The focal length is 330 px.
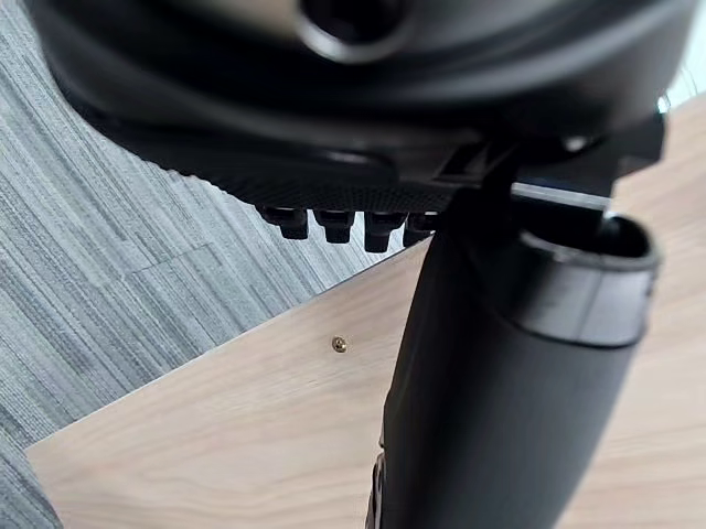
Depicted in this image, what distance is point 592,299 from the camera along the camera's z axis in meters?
0.04

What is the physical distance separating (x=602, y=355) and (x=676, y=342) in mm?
83

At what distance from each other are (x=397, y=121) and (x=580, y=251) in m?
0.03

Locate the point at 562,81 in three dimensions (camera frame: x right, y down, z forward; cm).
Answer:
(2.2, -2.3, 3.7)

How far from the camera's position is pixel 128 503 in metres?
0.29

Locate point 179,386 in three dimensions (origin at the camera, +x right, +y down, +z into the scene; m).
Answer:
(-0.123, 0.068, 0.216)

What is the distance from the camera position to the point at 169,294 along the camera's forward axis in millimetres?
744

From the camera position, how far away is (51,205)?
63.2 centimetres

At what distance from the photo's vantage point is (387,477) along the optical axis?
2.48 inches

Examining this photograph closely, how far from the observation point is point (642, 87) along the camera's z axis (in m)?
0.04

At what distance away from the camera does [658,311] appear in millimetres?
93

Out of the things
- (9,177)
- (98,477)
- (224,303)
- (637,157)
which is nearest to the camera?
(637,157)

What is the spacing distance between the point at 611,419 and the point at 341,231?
0.389 ft

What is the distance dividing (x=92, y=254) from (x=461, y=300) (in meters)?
0.84

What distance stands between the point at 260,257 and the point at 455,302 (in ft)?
3.26

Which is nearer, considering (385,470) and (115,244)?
(385,470)

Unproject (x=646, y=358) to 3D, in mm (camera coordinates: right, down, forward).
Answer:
(84, 23, 98)

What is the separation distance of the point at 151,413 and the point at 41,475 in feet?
1.14

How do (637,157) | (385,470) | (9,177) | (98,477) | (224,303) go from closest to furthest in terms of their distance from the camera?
(637,157) < (385,470) < (98,477) < (9,177) < (224,303)

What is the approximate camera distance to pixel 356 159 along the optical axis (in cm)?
4.8

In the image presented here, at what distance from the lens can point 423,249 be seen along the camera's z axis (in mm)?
114

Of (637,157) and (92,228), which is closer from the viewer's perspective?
(637,157)
